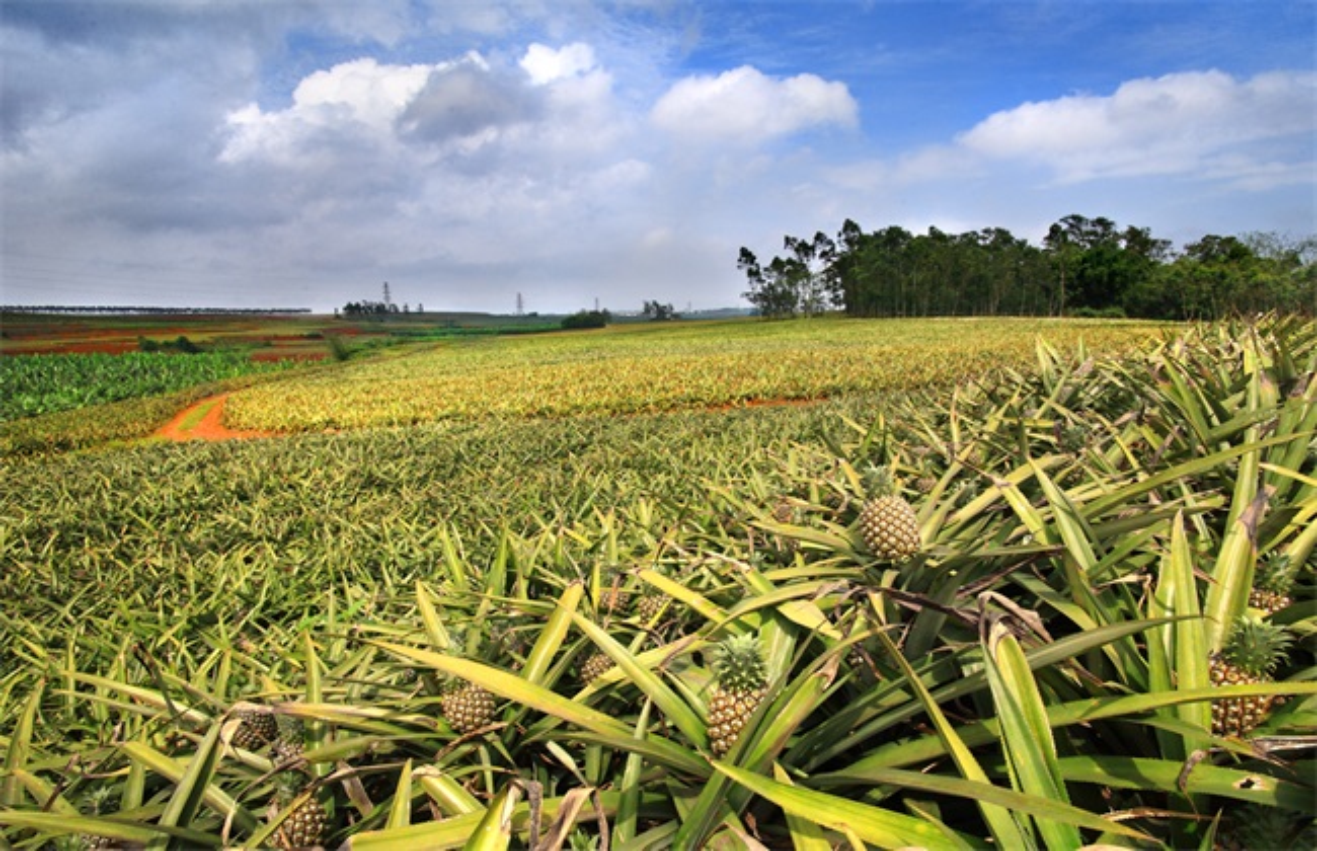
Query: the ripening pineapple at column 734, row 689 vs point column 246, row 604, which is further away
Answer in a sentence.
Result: Point column 246, row 604 is the farther one.
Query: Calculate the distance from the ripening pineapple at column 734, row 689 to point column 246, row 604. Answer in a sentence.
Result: That's roughly 1.45 m.
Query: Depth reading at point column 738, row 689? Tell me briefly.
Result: About 1.39 m from the camera.
